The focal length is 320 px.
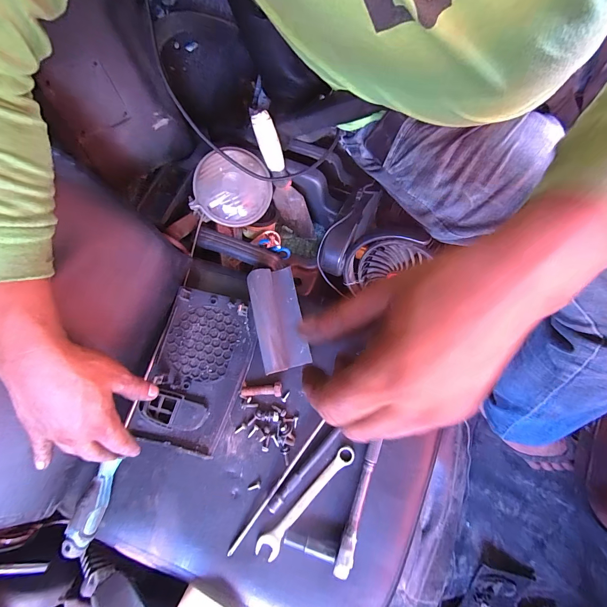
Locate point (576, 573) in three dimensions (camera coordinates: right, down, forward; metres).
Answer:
(0.538, 0.532, 0.629)

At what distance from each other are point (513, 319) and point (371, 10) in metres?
0.20

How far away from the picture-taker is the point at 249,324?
1.499 ft

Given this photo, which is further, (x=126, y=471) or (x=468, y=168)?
(x=126, y=471)

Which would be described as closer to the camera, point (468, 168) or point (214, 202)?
point (468, 168)

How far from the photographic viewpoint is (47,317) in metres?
0.27

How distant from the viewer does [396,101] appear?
0.986ft

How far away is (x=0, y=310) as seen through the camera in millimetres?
249

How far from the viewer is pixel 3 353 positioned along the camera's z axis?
25.6 centimetres

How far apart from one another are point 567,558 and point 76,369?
932 mm

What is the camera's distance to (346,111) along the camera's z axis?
1.305 feet

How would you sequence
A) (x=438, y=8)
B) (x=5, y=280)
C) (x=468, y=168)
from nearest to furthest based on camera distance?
(x=438, y=8)
(x=5, y=280)
(x=468, y=168)

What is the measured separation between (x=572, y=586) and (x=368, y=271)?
75.9 cm

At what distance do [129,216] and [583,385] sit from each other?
1.971ft

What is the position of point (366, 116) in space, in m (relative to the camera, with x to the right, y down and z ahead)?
(0.077, -0.227, 0.388)

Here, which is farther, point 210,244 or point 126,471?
point 210,244

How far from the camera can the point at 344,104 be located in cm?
39.0

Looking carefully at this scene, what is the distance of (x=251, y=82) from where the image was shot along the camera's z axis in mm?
739

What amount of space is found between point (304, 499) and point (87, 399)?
28.4cm

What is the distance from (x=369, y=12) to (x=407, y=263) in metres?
0.30

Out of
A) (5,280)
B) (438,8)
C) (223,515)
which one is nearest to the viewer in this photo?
(438,8)

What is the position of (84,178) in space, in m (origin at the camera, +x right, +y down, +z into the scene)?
(-0.232, -0.132, 0.338)

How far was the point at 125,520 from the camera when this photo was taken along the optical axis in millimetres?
391
